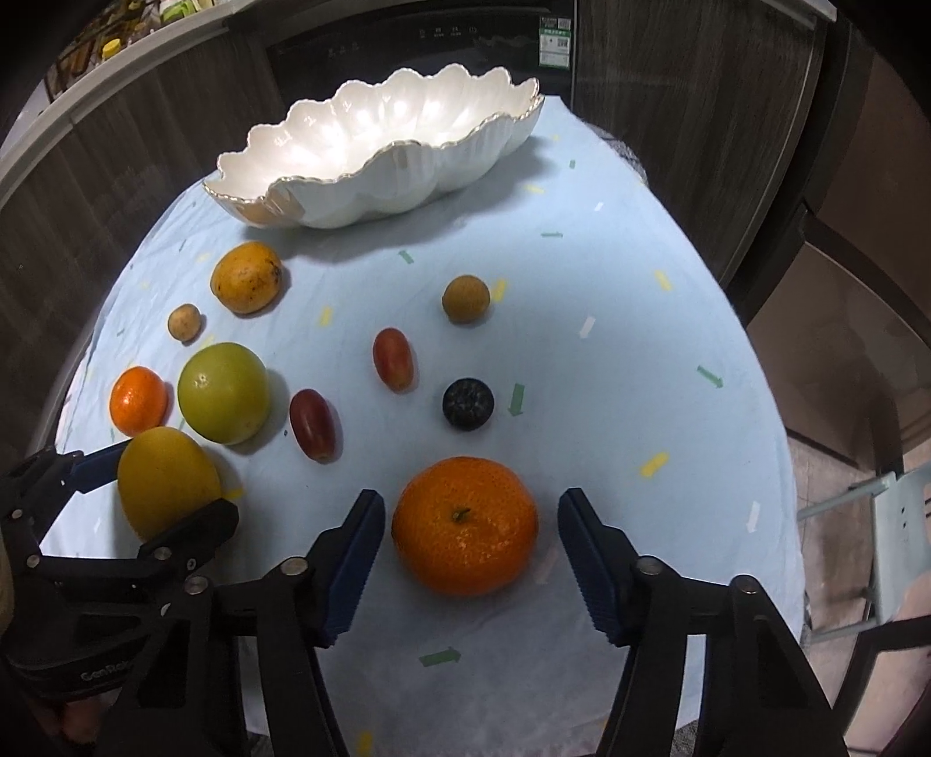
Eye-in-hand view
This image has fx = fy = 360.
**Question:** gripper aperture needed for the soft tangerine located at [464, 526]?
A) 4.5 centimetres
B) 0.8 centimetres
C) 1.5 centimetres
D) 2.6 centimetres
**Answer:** A

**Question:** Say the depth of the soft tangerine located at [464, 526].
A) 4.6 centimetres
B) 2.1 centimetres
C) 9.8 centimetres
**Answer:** C

